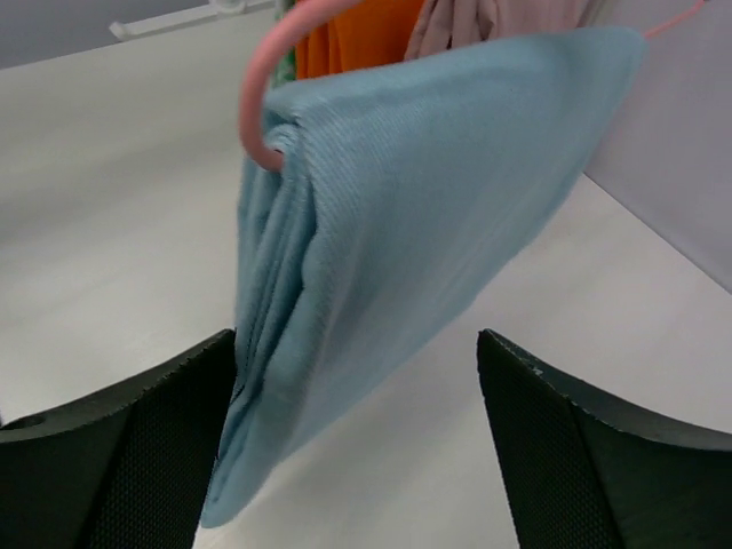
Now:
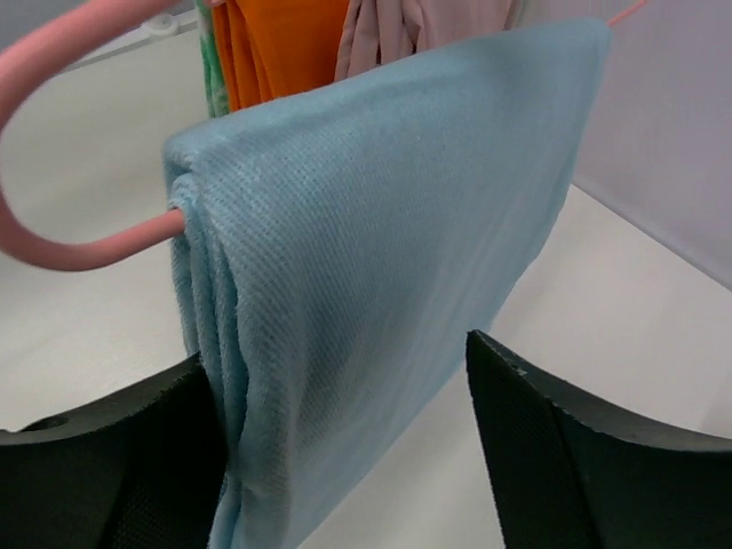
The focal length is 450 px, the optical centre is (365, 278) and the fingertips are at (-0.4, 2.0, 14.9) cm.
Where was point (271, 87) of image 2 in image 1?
[342, 64]
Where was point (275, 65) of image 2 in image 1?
[350, 45]
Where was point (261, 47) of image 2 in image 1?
[339, 27]
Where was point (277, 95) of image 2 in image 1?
[356, 68]
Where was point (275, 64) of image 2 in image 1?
[350, 44]
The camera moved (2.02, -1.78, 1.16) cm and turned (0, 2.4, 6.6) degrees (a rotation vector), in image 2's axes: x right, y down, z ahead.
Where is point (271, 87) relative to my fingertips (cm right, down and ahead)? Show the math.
In image 1: (342, 64)
Lens distortion: small
Without the rotation = (342, 64) rotated by (0, -2.4, -6.6) degrees = (299, 68)
Shift in x = 299 - 271 = 28 px
Pixels from centre = 299 - 365 = -66 px
Depth = (focal length × move right - pixels from centre × move ahead) / shift = (450 × 2.02 - (-66) × 1.16) / 28 = (909 - (-76.56)) / 28 = 985.56 / 28 = 35.2 cm
Right of the camera ≈ -7.4 cm
Down from the camera ≈ -15.1 cm
From the fingertips = (right, down, depth) - fingertips = (-7.4, -15.1, 35.2) - (-0.4, 2.0, 14.9) = (-7.0, -17.1, 20.3) cm
Between the fingers? no
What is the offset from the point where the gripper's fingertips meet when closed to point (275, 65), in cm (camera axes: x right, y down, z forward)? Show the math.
In image 1: (350, 45)
Lens distortion: small
Without the rotation = (350, 45) rotated by (0, -2.4, -6.6) degrees = (304, 49)
Shift in x = 304 - 275 = 29 px
Pixels from centre = 304 - 365 = -61 px
Depth = (focal length × move right - pixels from centre × move ahead) / shift = (450 × 2.02 - (-61) × 1.16) / 29 = (909 - (-70.76)) / 29 = 979.76 / 29 = 33.8 cm
Right of the camera ≈ -6.9 cm
Down from the camera ≈ -16.1 cm
From the fingertips = (right, down, depth) - fingertips = (-6.9, -16.1, 33.8) - (-0.4, 2.0, 14.9) = (-6.5, -18.1, 18.9) cm
Between the fingers? no
